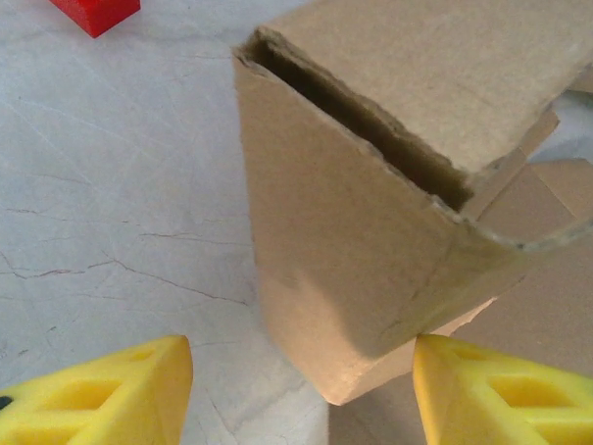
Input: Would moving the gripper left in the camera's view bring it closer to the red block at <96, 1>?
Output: Yes
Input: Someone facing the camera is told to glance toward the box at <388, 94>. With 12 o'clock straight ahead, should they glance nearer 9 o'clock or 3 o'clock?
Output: 9 o'clock
